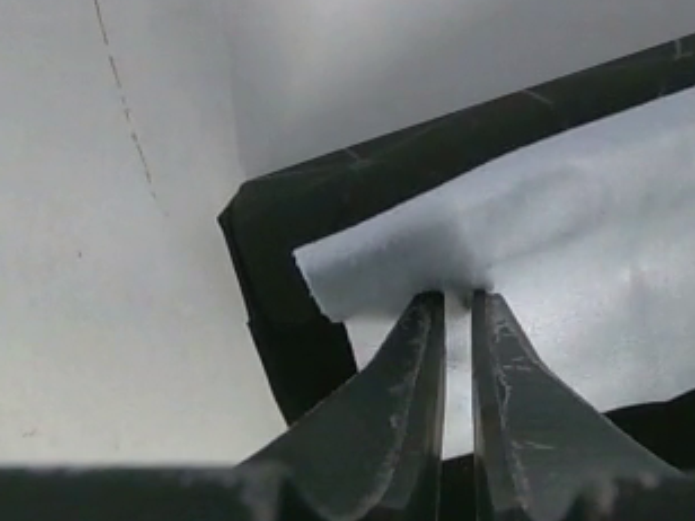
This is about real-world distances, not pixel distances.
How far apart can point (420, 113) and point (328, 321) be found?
0.148 feet

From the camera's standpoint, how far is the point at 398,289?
145mm

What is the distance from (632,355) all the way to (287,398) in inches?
2.72

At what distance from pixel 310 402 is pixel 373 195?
0.035 metres

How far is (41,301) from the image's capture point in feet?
0.559

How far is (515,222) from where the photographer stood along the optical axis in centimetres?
14.9

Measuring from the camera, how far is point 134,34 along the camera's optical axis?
0.158m

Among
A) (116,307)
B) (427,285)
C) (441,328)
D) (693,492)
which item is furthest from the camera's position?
(116,307)

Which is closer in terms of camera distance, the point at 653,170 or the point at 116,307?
the point at 653,170

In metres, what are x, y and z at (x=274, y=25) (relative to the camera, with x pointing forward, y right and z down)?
(0.158, -0.013, -0.042)

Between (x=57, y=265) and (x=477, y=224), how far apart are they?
7.7 centimetres

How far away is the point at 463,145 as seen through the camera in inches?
5.70

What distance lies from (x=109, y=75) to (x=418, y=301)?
70 millimetres

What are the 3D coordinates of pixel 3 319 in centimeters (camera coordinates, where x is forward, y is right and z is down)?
(17.1, -6.2, 1.0)

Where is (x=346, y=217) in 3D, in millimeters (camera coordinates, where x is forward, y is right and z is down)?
(142, 0, -7)

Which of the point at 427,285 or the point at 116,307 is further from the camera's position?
the point at 116,307

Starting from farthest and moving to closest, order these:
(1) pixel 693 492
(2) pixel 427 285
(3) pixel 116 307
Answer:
(3) pixel 116 307
(2) pixel 427 285
(1) pixel 693 492

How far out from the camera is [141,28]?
0.518ft

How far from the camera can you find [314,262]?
134 millimetres

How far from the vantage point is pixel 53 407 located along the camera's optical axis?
6.92 inches

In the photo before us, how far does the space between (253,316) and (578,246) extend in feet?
0.191

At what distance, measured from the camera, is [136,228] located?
0.549ft
